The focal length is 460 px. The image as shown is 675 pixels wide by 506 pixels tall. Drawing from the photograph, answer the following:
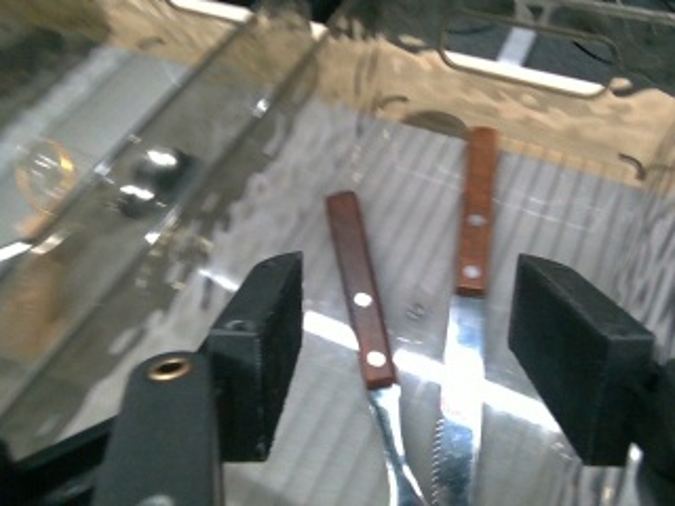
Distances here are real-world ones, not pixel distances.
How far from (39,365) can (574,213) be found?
223 mm

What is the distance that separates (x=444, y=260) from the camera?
0.216m

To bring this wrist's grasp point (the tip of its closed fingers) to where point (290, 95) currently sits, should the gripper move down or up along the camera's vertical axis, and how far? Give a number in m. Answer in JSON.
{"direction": "up", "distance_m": 0.071}

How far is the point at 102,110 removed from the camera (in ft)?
1.003

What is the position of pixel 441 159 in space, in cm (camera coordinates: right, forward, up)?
(5.7, 24.8, 5.1)

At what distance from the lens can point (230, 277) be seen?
199mm

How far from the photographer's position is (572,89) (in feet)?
0.728

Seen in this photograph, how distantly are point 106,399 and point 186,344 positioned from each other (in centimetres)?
3.9

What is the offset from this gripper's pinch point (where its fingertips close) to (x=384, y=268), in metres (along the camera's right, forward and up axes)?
(0.008, 0.106, -0.001)

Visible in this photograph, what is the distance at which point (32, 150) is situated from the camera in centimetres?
29.4

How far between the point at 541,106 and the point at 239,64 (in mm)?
153

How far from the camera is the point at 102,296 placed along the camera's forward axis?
13.9 cm

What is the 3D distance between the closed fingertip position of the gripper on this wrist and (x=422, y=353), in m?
0.094

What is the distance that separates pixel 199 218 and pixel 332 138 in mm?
96

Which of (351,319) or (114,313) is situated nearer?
(114,313)

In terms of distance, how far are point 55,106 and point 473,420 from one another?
0.318 metres

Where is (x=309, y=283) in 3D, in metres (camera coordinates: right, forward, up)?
(-0.013, 0.219, -0.015)

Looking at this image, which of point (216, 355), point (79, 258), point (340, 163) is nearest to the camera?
point (216, 355)

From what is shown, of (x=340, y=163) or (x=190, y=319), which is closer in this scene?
(x=190, y=319)

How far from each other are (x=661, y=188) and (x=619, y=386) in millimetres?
152

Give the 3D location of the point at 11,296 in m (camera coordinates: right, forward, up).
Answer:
(-0.107, 0.155, -0.014)

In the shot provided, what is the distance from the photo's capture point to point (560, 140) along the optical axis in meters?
0.236

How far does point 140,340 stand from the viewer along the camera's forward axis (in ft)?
0.529

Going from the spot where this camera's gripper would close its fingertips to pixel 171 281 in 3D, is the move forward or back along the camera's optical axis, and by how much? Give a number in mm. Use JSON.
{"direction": "forward", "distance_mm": 53}

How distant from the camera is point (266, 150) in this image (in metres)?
0.188

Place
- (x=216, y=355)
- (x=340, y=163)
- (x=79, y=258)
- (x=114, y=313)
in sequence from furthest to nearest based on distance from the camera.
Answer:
(x=340, y=163) > (x=79, y=258) > (x=114, y=313) > (x=216, y=355)
